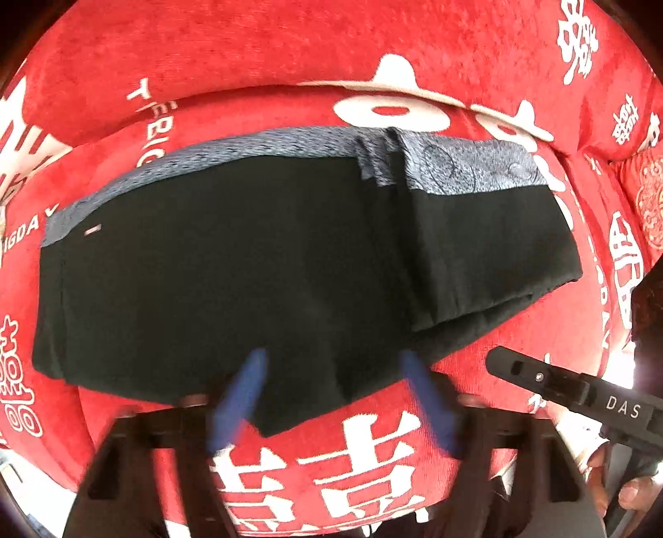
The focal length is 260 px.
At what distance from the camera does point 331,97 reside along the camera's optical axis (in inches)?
8.52

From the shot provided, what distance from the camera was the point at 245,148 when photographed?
157mm

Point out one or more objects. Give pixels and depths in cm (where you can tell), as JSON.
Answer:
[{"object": "red cushion", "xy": [477, 54]}, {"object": "black pants", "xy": [257, 265], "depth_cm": 15.6}, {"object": "grey patterned waistband", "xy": [456, 165], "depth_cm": 16.4}]

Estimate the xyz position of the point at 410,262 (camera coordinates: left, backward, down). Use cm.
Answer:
(-4.8, -15.6, -1.2)

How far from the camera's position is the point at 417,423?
172 mm

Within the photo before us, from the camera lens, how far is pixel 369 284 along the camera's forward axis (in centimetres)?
16.5

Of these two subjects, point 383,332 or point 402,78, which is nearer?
point 383,332

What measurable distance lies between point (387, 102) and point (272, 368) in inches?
11.00

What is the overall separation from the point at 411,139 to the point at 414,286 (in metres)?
0.10

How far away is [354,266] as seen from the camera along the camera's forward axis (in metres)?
0.17

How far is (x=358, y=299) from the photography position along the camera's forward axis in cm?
16.1

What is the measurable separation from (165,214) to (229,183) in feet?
0.17

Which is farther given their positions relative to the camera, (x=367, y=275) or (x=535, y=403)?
(x=535, y=403)

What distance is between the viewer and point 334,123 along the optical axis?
0.21 metres

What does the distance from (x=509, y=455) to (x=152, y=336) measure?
371mm

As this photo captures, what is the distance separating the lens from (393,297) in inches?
6.36

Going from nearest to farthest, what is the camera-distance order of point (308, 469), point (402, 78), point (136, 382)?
point (136, 382) < point (308, 469) < point (402, 78)

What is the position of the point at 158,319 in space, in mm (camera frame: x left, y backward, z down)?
(119, -143, 25)
